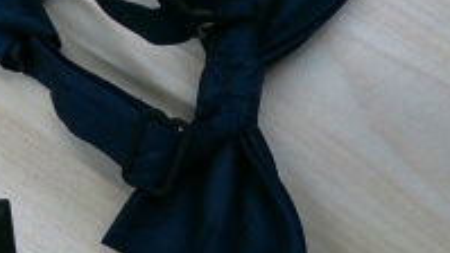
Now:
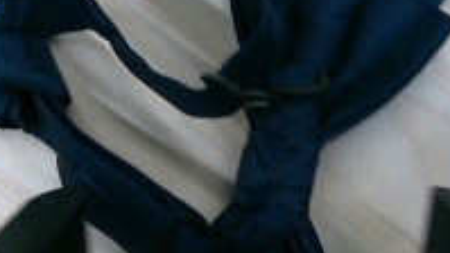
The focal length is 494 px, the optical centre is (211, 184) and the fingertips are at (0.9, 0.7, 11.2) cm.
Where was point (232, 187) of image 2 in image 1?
[194, 108]
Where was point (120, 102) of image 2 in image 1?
[102, 48]
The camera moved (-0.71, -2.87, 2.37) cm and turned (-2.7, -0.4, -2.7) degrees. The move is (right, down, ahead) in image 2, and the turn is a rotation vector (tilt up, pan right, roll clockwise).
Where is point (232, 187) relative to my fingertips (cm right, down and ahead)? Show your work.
Same point in image 1: (194, 108)
Lens distortion: small
With the camera's turn undone = (194, 108) rotated by (2.7, 0.4, 2.7) degrees = (202, 83)
Shift in y = 83 − 187 = -104 px
Pixels from centre = 83 − 184 = -101 px
Depth = (focal length × move down − pixels from centre × move ahead) ÷ shift = (494 × (-2.87) − (-101) × 2.37) ÷ (-104) = (-1417.78 − (-239.37)) ÷ (-104) = -1178.41 ÷ (-104) = 11.3 cm
Right of the camera = (x − centre x) × depth ÷ focal length = (232 − 211) × 11.3 ÷ 494 = 0.5 cm
Down from the camera = (y − centre y) × depth ÷ focal length = (187 − 184) × 11.3 ÷ 494 = 0.1 cm
From the fingertips = (right, down, depth) − fingertips = (0.5, 0.1, 11.3) − (0.9, 0.7, 11.2) = (-0.4, -0.6, 0.1) cm
Would the fingertips close on that exact spot? yes
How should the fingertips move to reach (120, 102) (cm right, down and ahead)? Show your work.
Same point in image 1: (102, 48)
Lens distortion: small
With the camera's turn undone = (102, 48) rotated by (2.7, 0.4, 2.7) degrees = (111, 18)
Shift in y = 18 − 102 = -84 px
Pixels from centre = 18 − 184 = -166 px
Depth = (focal length × move down − pixels from centre × move ahead) ÷ shift = (494 × (-2.87) − (-166) × 2.37) ÷ (-84) = (-1417.78 − (-393.42)) ÷ (-84) = -1024.36 ÷ (-84) = 12.2 cm
Right of the camera = (x − centre x) × depth ÷ focal length = (120 − 211) × 12.2 ÷ 494 = -2.2 cm
Down from the camera = (y − centre y) × depth ÷ focal length = (102 − 184) × 12.2 ÷ 494 = -2.0 cm
From the fingertips = (right, down, depth) − fingertips = (-2.2, -2.0, 12.2) − (0.9, 0.7, 11.2) = (-3.1, -2.7, 1.0) cm
Would the fingertips close on that exact spot? no
